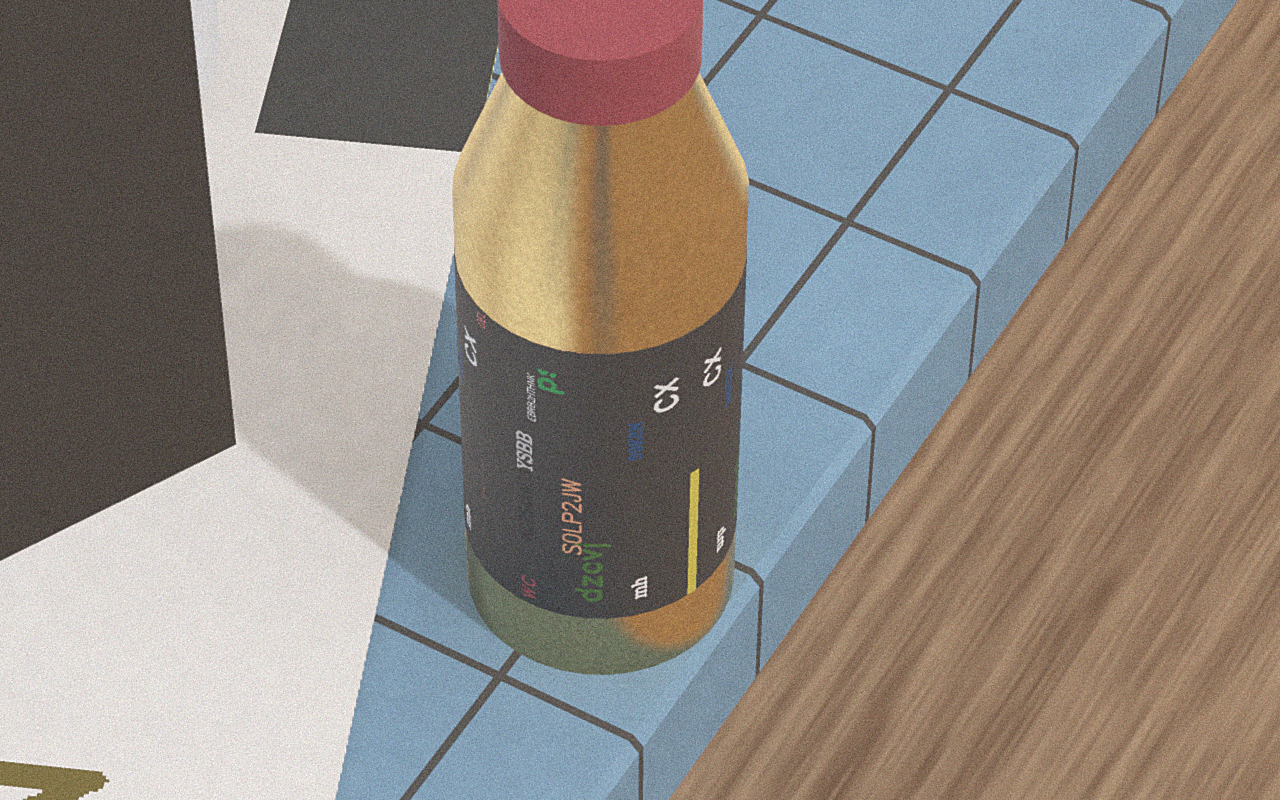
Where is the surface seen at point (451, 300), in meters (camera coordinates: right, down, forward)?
(-0.034, -0.018, 0.723)

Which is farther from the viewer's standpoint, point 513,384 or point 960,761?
point 960,761

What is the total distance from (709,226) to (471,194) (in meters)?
0.04

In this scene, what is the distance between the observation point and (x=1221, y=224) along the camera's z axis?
1.78 m

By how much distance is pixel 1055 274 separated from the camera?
1759 mm

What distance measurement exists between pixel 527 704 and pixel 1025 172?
15.4 cm

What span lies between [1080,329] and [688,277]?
3.775 ft

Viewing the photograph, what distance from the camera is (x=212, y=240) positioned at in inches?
19.90

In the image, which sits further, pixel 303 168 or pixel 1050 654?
pixel 1050 654

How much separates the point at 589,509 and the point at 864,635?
1.00 m

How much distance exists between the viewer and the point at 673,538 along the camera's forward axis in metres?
0.65

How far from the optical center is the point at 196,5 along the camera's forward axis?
0.74m

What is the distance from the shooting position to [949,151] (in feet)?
2.46

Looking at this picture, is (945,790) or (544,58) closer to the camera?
(544,58)

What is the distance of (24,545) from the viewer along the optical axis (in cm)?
52.2

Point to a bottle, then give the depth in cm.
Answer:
[600, 336], 60.4 cm

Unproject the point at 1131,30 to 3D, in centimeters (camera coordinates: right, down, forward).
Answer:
(9.4, -7.1, 77.1)

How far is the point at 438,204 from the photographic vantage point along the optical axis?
0.74 meters
